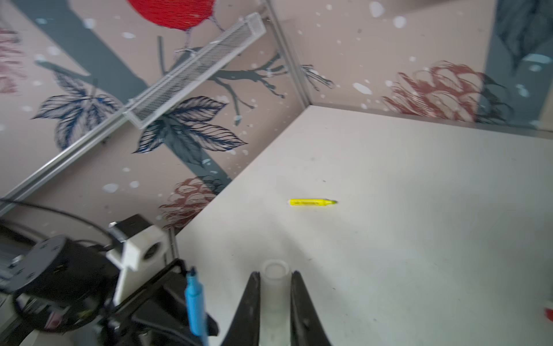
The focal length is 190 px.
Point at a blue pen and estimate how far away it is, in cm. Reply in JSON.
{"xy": [194, 287], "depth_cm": 17.5}
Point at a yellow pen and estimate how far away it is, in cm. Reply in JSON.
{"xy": [302, 201], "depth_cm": 48.8}
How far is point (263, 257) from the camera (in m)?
0.453
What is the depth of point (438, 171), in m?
0.384
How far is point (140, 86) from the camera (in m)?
0.568
